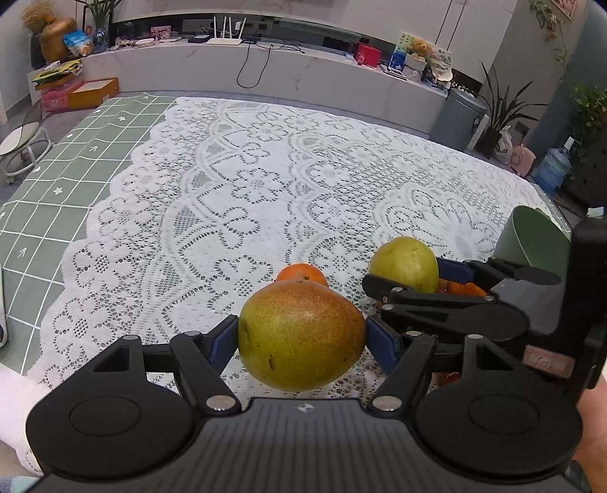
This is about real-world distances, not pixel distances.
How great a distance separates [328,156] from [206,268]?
0.825 ft

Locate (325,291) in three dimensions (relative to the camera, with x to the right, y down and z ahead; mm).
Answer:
(9, 18, 130)

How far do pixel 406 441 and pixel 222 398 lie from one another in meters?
0.04

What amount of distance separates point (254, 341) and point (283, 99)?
166.7 centimetres

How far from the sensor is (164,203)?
0.28 meters

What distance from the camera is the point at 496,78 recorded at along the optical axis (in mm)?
1426

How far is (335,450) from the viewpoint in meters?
0.05

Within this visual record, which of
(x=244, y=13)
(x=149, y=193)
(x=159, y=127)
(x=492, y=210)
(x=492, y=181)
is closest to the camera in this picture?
(x=149, y=193)

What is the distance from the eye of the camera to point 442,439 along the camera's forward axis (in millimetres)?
44

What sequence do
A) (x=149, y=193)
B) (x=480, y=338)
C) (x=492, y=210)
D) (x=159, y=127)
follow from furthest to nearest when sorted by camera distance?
(x=492, y=210) > (x=159, y=127) > (x=149, y=193) > (x=480, y=338)

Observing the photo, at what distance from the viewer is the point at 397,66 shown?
148.9cm

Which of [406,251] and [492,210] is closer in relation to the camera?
[406,251]

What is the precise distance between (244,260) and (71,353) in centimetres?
17.8

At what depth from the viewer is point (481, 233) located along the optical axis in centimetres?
36.5

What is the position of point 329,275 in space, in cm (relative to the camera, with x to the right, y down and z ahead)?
(2.3, 2.1, 26.2)

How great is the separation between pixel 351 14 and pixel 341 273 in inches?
70.84

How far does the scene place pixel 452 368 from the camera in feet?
0.28

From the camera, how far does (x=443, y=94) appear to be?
143.1cm

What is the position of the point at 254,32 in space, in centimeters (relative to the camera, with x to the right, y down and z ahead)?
(-31.2, -135.7, 133.1)

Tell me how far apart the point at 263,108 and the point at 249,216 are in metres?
0.29

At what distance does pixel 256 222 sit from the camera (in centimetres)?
28.4

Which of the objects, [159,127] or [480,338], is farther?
[159,127]

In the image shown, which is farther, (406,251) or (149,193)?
(149,193)
